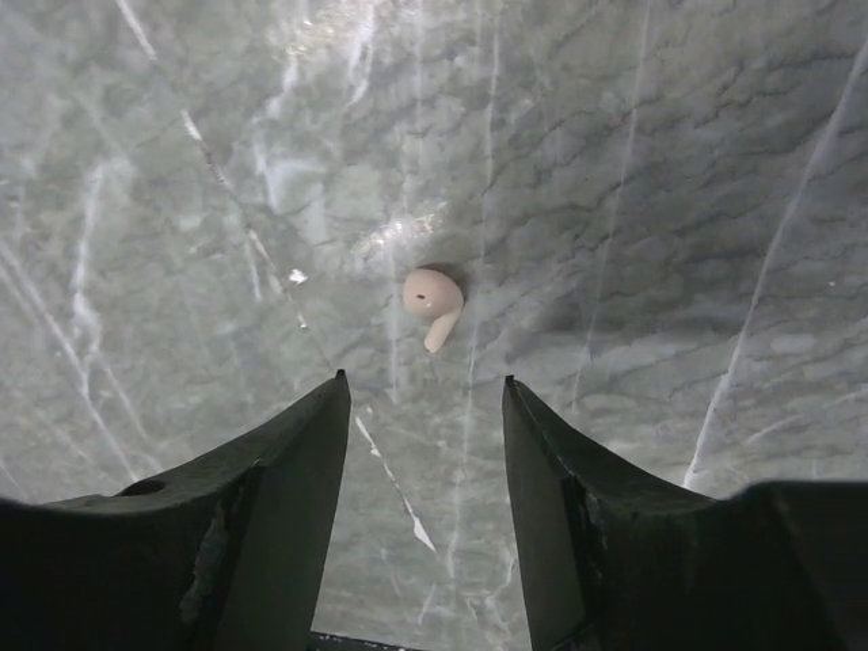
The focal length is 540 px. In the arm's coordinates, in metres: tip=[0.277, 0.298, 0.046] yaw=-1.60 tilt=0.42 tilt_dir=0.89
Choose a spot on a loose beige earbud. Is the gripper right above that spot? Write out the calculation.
Loose beige earbud: pixel (434, 303)
Going straight down, the gripper lands at: (461, 326)
Gap right in the picture ≈ -0.006 m
Gap up in the picture ≈ 0.011 m
Picture right, in the arm's axes = (cos(yaw), sin(yaw)) = (cos(-1.60), sin(-1.60)) = (-0.029, -1.000)
Picture up, in the arm's axes = (-sin(yaw), cos(yaw)) = (1.000, -0.029)
Move = gap right · picture right + gap up · picture up = -0.006 · (-0.029, -1.000) + 0.011 · (1.000, -0.029) = (0.011, 0.006) m
Target = tip + move = (0.277, 0.298) + (0.011, 0.006) = (0.288, 0.304) m
Length of the move = √(0.011² + 0.006²) = 0.013 m
Lined up (within 0.02 m)? 0.013 < 0.02, so yes
